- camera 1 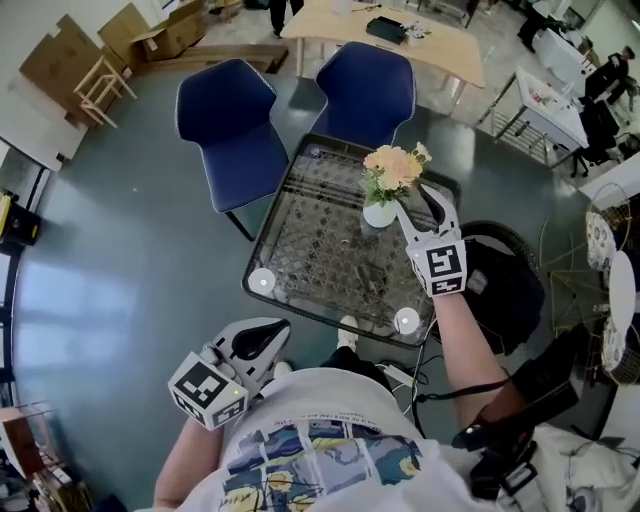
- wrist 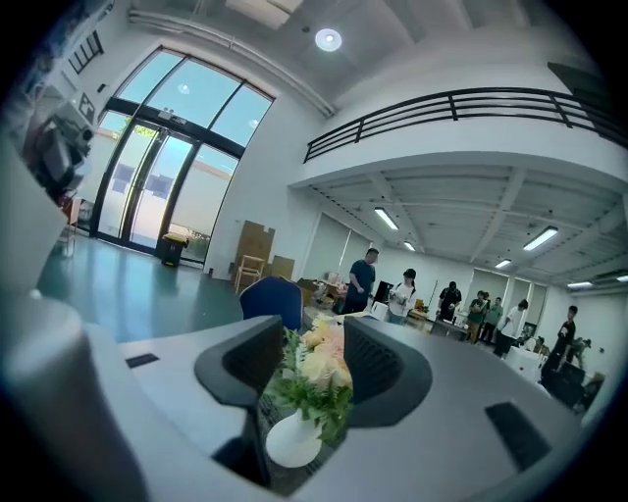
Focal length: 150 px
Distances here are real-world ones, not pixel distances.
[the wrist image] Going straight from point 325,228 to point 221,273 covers 3.09 meters.
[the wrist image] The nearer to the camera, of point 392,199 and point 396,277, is point 392,199.
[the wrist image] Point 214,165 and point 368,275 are 3.81 meters apart.
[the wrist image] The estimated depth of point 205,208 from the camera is 2.63 meters.
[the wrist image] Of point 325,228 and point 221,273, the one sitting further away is point 325,228.
